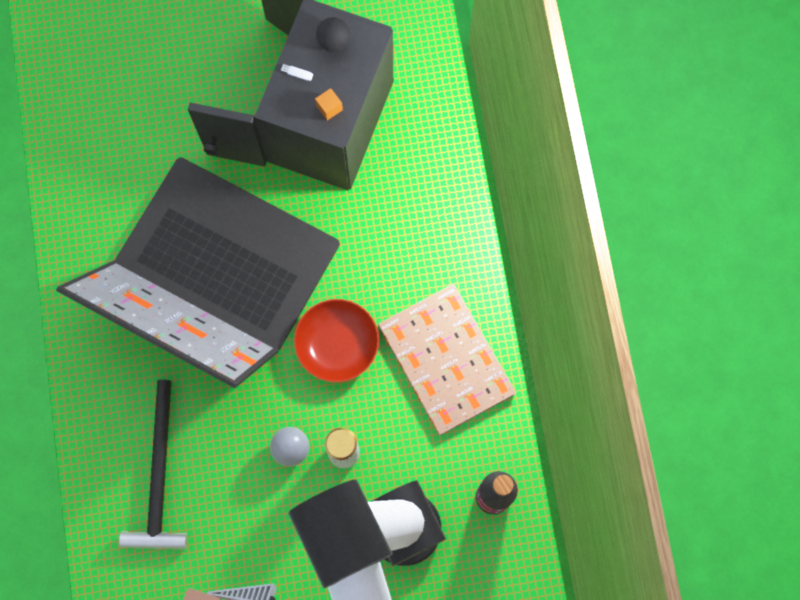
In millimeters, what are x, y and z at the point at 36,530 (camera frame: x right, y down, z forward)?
(-836, 530, 3008)

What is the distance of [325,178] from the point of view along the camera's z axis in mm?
2330

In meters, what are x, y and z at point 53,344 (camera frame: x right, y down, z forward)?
(-0.606, 0.078, 2.288)

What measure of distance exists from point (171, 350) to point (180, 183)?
1.256 ft

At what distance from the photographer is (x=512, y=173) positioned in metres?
2.875

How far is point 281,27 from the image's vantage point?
2.402 metres

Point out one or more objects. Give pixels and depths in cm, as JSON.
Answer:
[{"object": "laptop", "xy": [210, 274], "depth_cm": 230.3}, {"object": "bowl", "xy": [336, 340], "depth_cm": 228.5}]

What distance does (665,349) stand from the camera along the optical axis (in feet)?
10.181

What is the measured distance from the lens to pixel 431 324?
7.463 feet

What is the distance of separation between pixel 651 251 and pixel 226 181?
4.039ft

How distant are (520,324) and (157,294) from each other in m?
1.114

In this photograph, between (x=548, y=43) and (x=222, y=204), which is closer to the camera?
(x=548, y=43)

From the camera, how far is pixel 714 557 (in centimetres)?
299.3

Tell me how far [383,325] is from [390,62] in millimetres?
459

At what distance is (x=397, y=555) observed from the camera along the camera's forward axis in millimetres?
2009

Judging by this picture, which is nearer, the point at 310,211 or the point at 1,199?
the point at 310,211

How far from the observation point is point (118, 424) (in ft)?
7.401

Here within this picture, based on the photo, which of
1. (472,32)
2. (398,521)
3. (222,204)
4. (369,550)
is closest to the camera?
(369,550)
